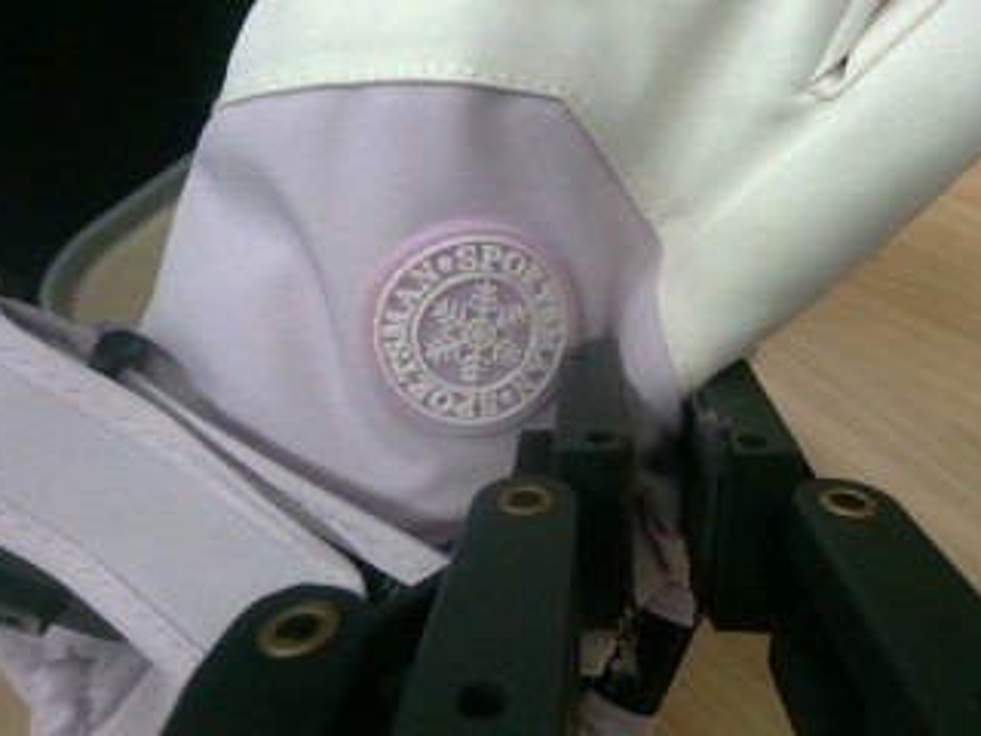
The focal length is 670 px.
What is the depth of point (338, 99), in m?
0.083
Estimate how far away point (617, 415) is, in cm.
8.0
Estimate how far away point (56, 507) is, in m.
0.083
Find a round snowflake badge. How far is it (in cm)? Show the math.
Location: (470, 305)
Opposite edges: (375, 332), (568, 332)
Apparent span = 568 - 375 = 193 px
Actual span: about 2.5 cm
Depth = focal length * actual span / apparent span = 670 * 2.5 / 193 = 8.7 cm
